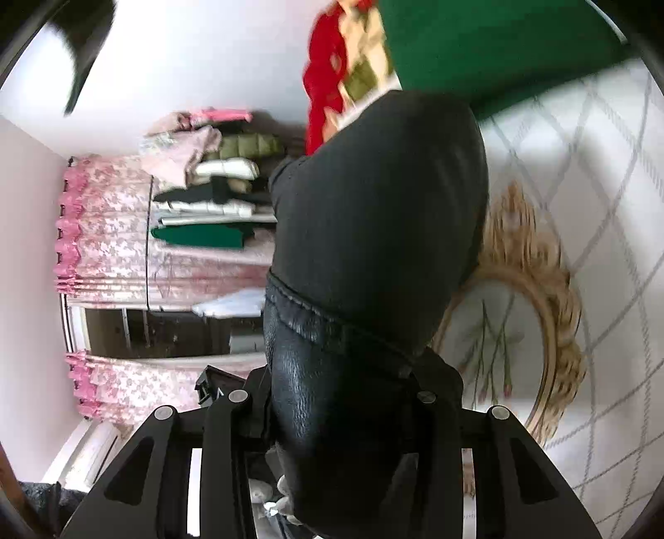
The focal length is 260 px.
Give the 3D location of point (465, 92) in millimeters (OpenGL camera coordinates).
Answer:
(102, 145, -138)

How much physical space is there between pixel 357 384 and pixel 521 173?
155 mm

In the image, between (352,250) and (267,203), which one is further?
(267,203)

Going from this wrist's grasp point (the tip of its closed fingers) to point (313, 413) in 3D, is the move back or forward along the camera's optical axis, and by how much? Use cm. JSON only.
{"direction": "back", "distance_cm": 5.5}

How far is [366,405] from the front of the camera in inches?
2.93

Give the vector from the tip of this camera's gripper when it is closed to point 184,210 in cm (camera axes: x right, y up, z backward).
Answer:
(-92.5, 47.7, -124.0)

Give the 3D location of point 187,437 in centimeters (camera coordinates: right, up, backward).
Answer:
(-5.1, -5.6, -6.7)

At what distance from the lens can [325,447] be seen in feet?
0.242

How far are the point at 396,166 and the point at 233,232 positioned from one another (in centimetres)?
157.4

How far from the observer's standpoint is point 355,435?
0.245ft

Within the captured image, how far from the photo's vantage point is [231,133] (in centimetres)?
134.5

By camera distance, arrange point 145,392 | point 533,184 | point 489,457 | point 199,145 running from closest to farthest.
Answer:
1. point 489,457
2. point 533,184
3. point 199,145
4. point 145,392

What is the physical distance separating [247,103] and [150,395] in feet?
7.818

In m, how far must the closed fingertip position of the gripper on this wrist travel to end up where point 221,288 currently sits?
1.940

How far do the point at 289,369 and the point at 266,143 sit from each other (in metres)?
1.541

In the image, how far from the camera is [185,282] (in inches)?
70.23

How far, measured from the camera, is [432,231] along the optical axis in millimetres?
73

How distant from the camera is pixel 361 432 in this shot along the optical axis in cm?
7.5

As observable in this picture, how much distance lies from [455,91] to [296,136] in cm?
190.7

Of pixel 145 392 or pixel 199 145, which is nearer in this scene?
pixel 199 145

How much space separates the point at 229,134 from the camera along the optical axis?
131.9cm

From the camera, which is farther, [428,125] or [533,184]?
[533,184]

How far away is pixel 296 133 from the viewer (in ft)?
5.573

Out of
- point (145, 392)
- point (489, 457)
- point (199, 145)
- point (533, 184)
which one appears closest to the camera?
point (489, 457)

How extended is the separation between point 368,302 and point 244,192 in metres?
1.518

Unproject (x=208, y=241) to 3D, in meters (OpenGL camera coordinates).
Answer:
(-0.777, 0.246, -1.455)

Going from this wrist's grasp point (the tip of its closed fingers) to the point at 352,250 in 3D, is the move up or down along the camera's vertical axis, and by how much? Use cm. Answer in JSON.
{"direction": "up", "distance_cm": 4.5}
